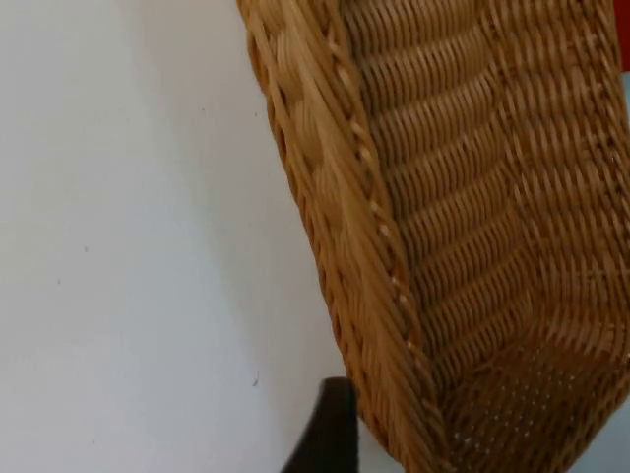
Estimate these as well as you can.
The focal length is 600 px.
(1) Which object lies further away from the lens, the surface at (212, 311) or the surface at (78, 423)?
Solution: The surface at (212, 311).
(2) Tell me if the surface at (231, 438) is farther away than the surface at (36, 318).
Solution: Yes.
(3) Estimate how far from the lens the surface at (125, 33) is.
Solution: 21.0cm.
